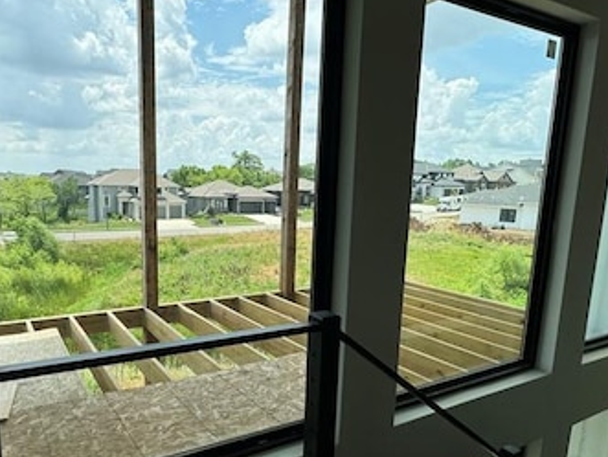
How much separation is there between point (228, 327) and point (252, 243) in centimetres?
59

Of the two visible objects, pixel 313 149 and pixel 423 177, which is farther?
pixel 423 177

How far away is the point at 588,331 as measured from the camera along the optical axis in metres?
3.51

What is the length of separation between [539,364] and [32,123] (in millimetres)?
3048

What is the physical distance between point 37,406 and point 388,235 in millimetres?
1529

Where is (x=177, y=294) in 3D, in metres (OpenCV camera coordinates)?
(-0.62, 0.32, 2.18)

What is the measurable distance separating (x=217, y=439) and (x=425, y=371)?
129 centimetres

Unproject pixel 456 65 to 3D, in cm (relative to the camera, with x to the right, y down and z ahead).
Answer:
(73, -78, 248)

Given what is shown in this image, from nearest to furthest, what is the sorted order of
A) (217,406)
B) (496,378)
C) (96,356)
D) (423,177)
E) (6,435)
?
(96,356), (6,435), (217,406), (423,177), (496,378)

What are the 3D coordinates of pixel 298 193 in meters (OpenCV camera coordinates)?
(-0.04, -0.14, 2.09)

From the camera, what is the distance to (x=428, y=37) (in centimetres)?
228

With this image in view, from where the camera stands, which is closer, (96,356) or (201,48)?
(96,356)

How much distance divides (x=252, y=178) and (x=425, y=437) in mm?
1535

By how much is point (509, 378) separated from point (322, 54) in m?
2.19

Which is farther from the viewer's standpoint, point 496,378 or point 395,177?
point 496,378

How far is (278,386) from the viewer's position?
7.27 feet

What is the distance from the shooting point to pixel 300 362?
2451mm

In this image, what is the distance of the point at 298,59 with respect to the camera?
2.10 meters

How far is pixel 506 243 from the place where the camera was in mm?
2934

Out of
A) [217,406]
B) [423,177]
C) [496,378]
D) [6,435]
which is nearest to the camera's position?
[6,435]

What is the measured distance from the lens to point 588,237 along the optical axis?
2989 millimetres

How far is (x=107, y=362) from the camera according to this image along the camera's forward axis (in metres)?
1.09

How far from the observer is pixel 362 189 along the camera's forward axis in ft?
6.32
